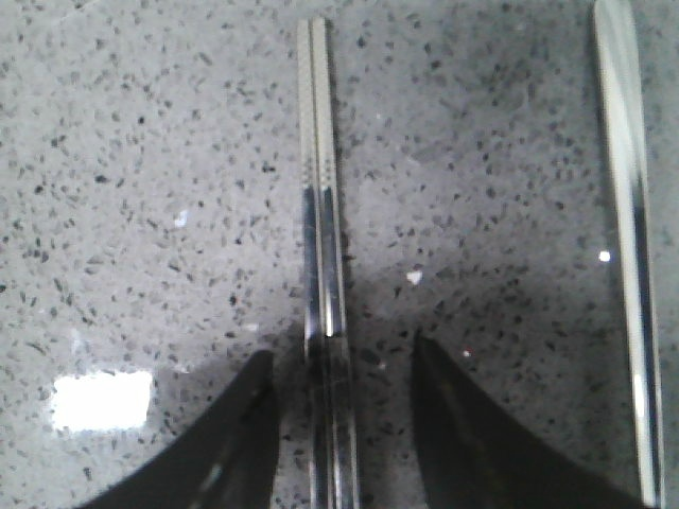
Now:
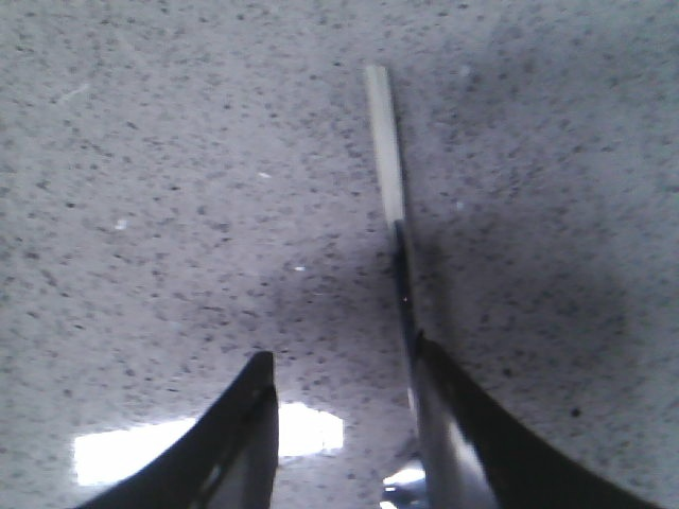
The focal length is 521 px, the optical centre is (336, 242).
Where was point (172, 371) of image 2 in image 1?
hidden
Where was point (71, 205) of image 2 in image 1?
[105, 180]
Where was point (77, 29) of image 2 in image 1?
out of view
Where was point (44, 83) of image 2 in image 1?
out of view
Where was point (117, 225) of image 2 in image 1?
[176, 219]
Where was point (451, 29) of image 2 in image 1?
out of view
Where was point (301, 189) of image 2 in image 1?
[474, 189]
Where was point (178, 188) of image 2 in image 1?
[277, 169]
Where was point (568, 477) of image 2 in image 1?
on the gripper
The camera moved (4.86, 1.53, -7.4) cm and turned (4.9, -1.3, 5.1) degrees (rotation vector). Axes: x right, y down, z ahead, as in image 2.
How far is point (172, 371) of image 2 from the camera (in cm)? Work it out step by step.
Same point in image 1: hidden, so can't triangulate
Estimated depth: about 19.7 cm
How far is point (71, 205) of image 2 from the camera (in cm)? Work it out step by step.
Same point in image 1: (105, 180)
Lens distortion: small
With the camera's turn undone = (105, 180) rotated by (-4.9, 1.3, -5.1) degrees = (118, 245)
Parallax in x = 118 - 71 = 47 px
Pixels from centre = 118 - 336 = -218 px
Depth = (focal length * move right - pixels from centre * move ahead) / parallax = (521 * 4.86 - (-218) * (-7.4)) / 47 = (2532.06 - 1613.2) / 47 = 918.86 / 47 = 19.6 cm
